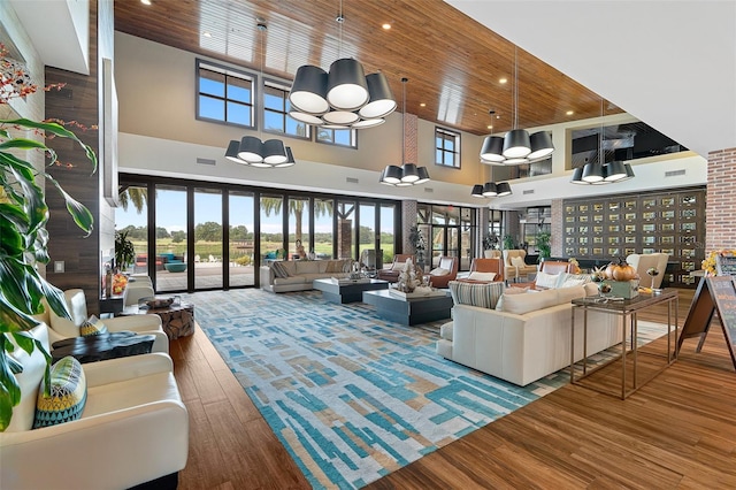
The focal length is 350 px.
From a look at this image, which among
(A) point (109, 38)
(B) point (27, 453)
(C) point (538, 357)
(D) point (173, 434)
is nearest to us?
(B) point (27, 453)

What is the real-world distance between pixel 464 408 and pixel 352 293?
4.63m

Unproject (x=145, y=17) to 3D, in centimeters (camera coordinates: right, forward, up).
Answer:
(-425, 664, 434)

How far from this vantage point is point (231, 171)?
8570mm

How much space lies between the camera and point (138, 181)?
8312 mm

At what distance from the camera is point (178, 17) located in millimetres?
6535

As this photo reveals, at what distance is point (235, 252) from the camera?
9641mm

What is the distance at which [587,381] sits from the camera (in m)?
3.39

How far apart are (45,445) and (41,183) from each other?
3255mm

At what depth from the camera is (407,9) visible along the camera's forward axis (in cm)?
585

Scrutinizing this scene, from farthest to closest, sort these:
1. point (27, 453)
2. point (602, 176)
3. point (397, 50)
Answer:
point (602, 176)
point (397, 50)
point (27, 453)

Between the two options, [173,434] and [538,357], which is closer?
[173,434]

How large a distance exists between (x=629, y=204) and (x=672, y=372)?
9169 mm

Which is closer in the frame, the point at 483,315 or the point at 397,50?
the point at 483,315

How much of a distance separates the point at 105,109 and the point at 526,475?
5635 millimetres

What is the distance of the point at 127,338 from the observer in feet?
9.29

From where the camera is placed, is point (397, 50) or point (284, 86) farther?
point (284, 86)

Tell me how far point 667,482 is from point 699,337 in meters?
3.76

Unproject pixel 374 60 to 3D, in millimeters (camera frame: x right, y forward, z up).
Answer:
(140, 7668, 4076)

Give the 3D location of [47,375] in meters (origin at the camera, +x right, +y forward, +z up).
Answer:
(-1.09, 1.18, -0.44)

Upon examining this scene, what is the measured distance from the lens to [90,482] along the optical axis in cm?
153

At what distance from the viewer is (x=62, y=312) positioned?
1062 mm

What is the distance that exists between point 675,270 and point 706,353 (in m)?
7.41
